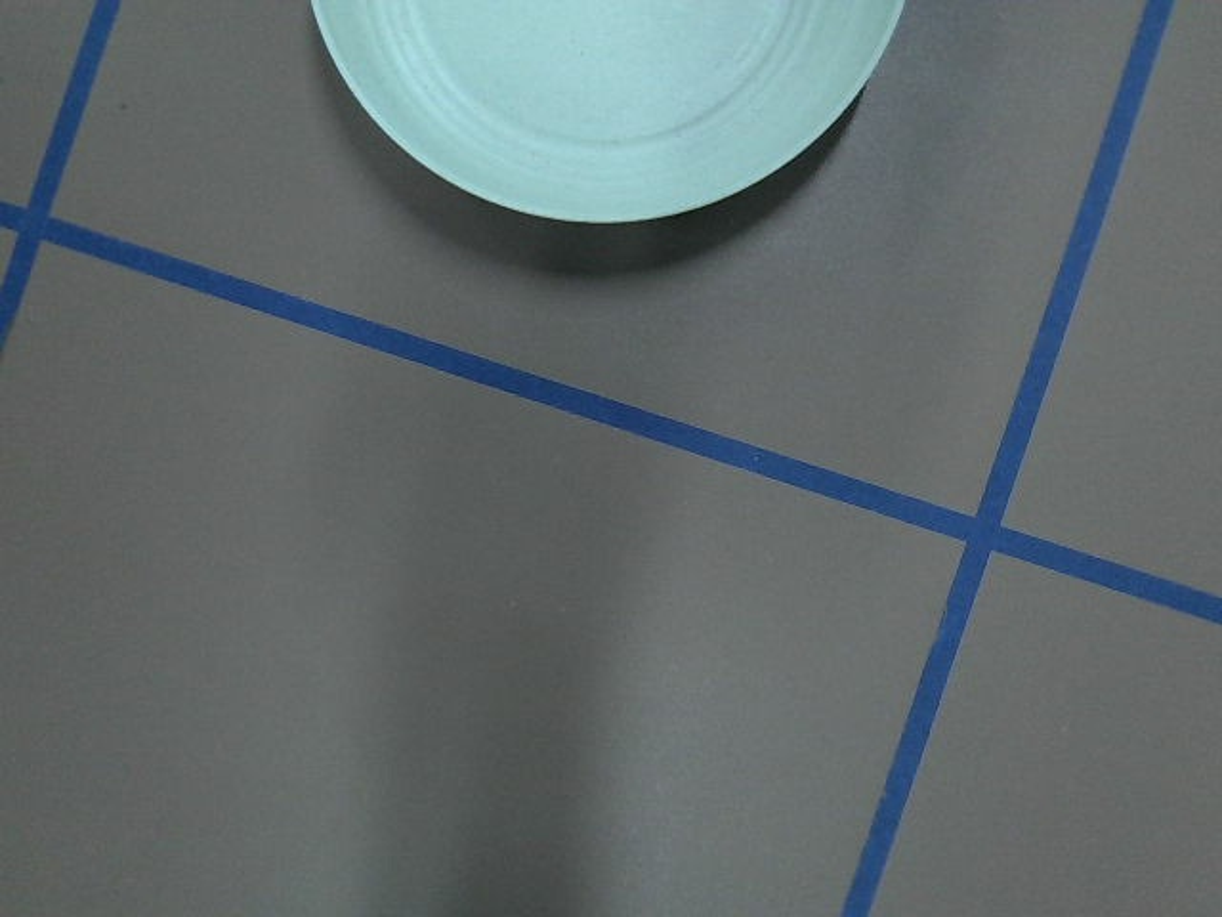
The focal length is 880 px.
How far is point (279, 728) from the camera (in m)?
0.360
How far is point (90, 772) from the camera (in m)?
0.363
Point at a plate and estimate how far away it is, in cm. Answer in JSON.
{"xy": [566, 109], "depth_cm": 34.7}
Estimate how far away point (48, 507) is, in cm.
36.3
